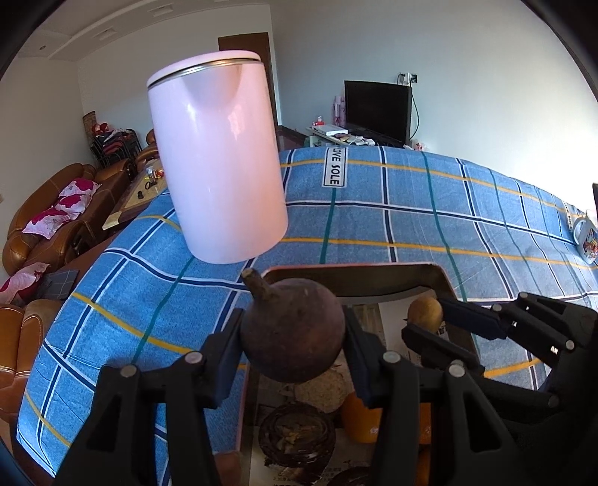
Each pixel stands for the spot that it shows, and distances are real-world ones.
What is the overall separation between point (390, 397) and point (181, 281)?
0.783 feet

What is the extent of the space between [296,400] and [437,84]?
5.748 ft

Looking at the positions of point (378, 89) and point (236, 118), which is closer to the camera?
point (236, 118)

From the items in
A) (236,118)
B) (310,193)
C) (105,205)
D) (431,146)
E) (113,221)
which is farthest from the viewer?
(105,205)

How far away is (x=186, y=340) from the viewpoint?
0.180 meters

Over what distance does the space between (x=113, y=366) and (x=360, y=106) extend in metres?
2.105

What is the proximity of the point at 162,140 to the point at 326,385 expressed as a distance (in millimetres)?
239

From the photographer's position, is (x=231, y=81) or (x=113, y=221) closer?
(x=231, y=81)

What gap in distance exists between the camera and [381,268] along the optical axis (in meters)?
0.171

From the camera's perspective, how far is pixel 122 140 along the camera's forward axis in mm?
2430

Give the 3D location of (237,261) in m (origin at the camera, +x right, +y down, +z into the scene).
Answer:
(-0.062, 0.007, 0.255)

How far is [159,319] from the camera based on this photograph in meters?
0.197

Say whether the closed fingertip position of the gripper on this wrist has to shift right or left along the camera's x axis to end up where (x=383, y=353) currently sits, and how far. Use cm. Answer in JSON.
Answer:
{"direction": "right", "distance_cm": 3.5}

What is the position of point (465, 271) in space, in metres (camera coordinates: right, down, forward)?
(0.201, 0.018, 0.209)

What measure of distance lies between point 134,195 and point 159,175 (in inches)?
11.79

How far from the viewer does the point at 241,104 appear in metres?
0.161

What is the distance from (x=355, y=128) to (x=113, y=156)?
133.51 inches

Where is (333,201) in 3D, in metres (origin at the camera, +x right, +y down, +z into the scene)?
(0.059, -0.079, 0.320)

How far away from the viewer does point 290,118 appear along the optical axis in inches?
135.37

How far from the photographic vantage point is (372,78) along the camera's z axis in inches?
57.42

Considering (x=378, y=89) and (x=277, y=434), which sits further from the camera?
(x=378, y=89)

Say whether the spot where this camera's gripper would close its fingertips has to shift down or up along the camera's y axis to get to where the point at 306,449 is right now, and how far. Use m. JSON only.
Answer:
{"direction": "down", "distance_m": 0.055}

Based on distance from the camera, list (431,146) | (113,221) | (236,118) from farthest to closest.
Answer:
1. (431,146)
2. (113,221)
3. (236,118)

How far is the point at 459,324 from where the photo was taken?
0.118 metres

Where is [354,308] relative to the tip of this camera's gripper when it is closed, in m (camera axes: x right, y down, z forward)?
(0.055, 0.012, 0.062)

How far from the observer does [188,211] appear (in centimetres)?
21.8

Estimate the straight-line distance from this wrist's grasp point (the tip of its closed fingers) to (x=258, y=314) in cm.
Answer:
4.4
